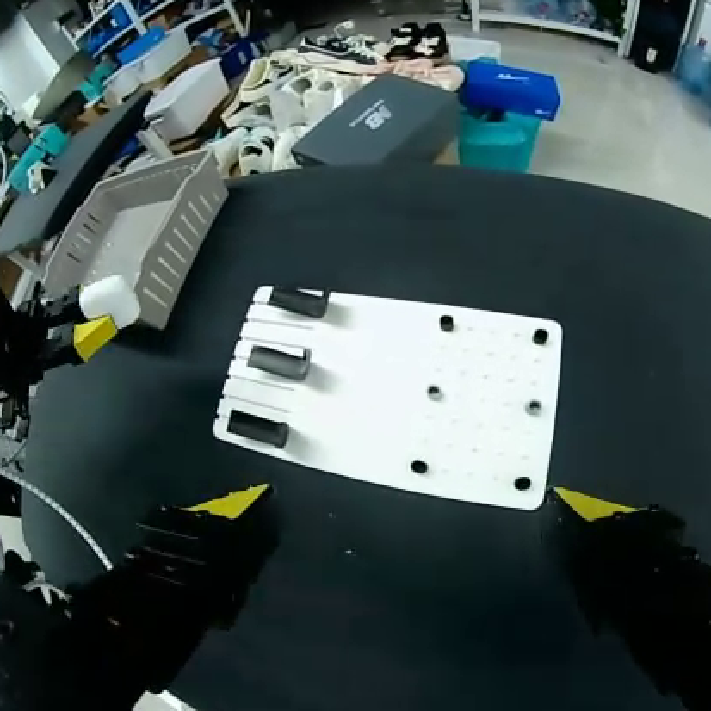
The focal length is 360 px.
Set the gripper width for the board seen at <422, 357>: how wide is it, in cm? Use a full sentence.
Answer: The physical width of the board seen at <422, 357> comes out to 15.8 centimetres.
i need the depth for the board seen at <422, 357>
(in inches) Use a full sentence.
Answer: The distance from the camera to the board seen at <422, 357> is 11.9 inches.
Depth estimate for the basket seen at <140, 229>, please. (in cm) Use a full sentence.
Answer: Seen from the camera, the basket seen at <140, 229> lies at a depth of 44.7 centimetres.
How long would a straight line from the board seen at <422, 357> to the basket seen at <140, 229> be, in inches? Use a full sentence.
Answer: Measured in 3D, the distance from the board seen at <422, 357> to the basket seen at <140, 229> is 20.6 inches.
